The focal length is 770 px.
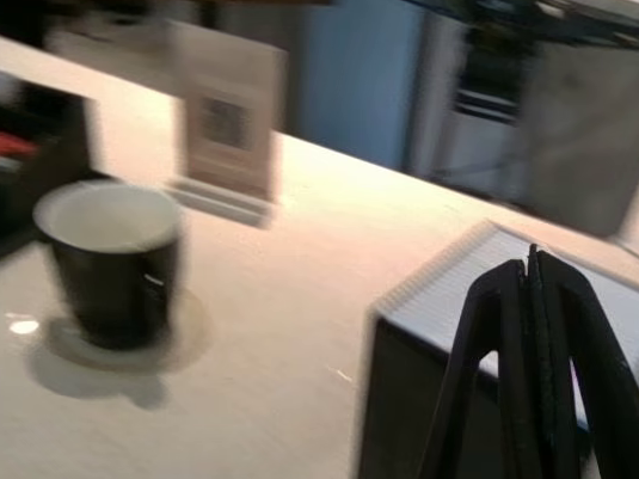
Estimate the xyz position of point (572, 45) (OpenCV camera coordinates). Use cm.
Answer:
(54.3, -41.7, 162.7)

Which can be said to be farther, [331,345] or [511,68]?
[511,68]

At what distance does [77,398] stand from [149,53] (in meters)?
1.410

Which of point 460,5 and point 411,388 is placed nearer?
point 411,388

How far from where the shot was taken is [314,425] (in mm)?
524

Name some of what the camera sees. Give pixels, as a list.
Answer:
- black tissue box (485, 387)

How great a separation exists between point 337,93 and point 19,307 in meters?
1.500

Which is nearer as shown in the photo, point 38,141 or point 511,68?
point 38,141

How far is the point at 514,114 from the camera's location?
1568 mm

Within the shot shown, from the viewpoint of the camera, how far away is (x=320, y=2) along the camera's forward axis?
1550mm

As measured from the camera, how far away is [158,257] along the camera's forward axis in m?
0.542

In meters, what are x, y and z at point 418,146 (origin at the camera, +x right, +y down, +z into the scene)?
(0.261, -0.239, 2.008)

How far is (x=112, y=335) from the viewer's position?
0.569 metres

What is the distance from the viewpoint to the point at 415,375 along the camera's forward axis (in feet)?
1.258

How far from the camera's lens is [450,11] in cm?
162.9

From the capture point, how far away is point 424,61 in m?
1.893

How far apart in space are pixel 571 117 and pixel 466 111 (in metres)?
0.299

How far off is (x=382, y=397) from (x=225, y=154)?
407 mm
